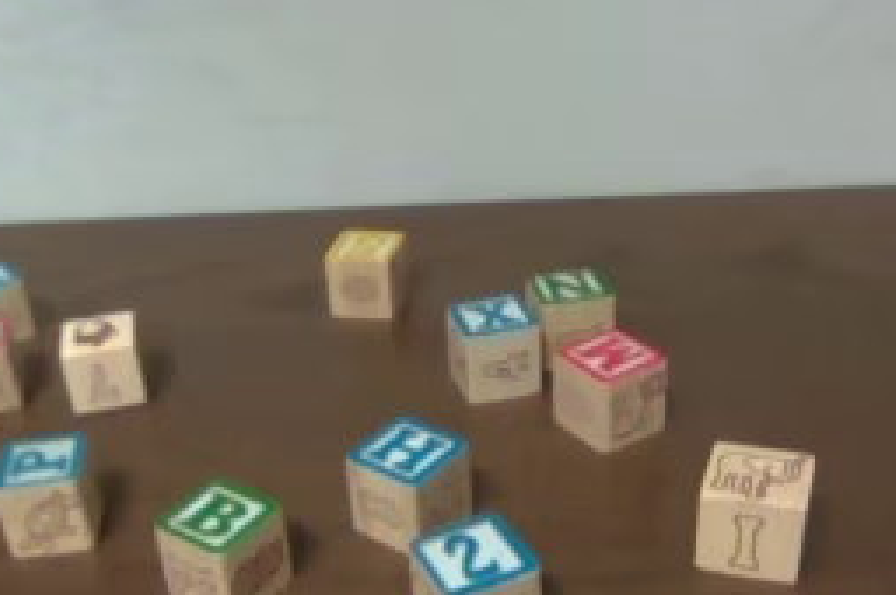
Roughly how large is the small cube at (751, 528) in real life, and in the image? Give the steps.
Actual span ≈ 3.9 cm
Endpoints: (745, 577), (762, 449)
Span in pixels = √((762 - 745)² + (577 - 449)²) = 129 px
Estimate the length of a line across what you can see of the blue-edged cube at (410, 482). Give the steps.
Actual span ≈ 3.8 cm
Endpoints: (352, 488), (470, 476)
Span in pixels = √((470 - 352)² + (488 - 476)²) = 119 px
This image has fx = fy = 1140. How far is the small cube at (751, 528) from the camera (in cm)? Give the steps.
Distance from the camera = focal length × actual span / span in pixels = 1140 × 3.9 / 129 = 34.5 cm
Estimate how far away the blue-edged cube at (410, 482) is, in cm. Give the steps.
Distance from the camera = focal length × actual span / span in pixels = 1140 × 3.8 / 119 = 36.4 cm
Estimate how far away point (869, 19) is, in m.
0.538
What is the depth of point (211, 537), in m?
0.343
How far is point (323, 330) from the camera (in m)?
0.509
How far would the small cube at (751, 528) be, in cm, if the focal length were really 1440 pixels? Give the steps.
Distance from the camera = focal length × actual span / span in pixels = 1440 × 3.9 / 129 = 43.5 cm
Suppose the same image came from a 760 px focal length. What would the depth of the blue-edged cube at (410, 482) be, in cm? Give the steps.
Distance from the camera = focal length × actual span / span in pixels = 760 × 3.8 / 119 = 24.3 cm
